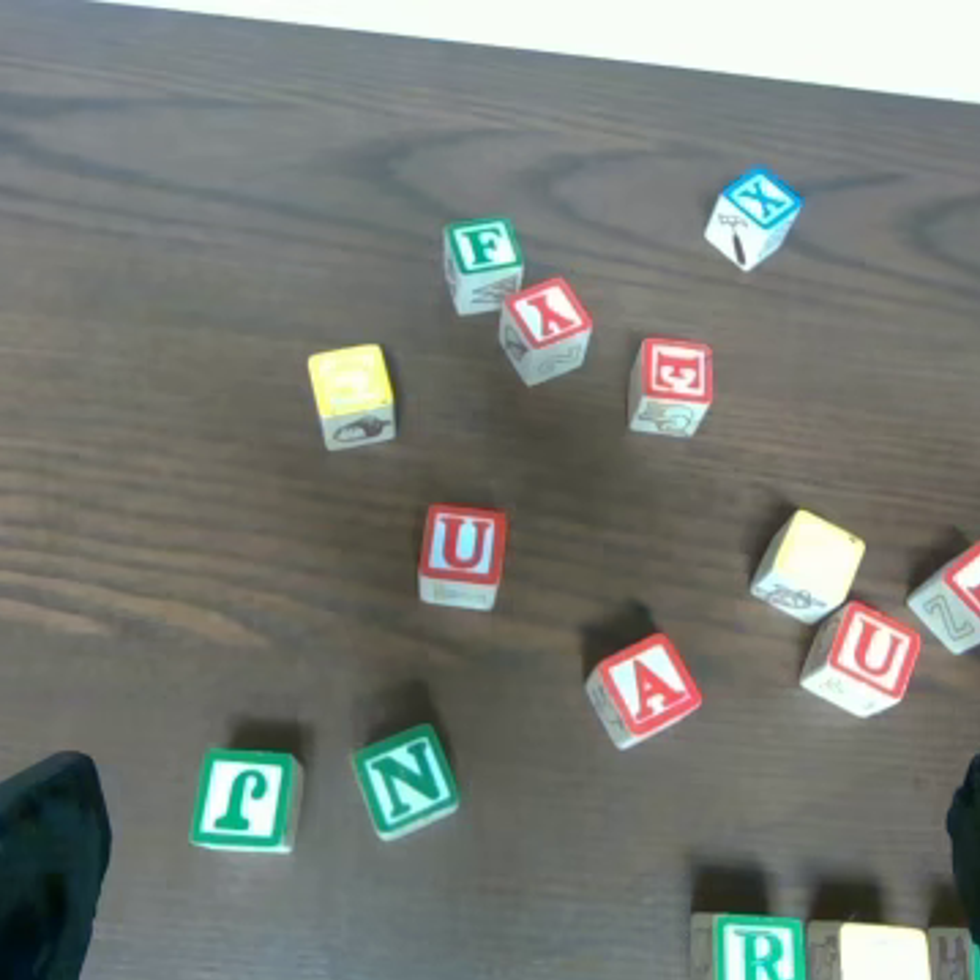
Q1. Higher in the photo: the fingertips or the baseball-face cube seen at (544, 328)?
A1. The baseball-face cube seen at (544, 328).

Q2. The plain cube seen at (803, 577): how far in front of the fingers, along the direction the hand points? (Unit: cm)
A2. Around 22.5 cm.

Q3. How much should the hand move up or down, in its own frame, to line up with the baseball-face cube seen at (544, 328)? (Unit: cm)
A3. 3.2 cm down.

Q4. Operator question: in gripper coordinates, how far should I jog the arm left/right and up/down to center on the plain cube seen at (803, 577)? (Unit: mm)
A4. 109 mm right, then 109 mm down.

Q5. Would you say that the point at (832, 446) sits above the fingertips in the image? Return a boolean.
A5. True.

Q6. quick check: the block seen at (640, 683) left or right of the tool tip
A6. Right.

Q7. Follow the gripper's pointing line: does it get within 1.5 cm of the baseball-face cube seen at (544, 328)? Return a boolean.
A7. False

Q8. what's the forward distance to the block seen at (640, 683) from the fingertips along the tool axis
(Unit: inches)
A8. Around 7.3 in.

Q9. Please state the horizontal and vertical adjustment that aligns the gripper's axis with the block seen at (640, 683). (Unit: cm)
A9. 4.2 cm right, then 13.0 cm down.

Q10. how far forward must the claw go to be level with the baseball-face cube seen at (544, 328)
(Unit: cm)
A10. Around 30.1 cm.

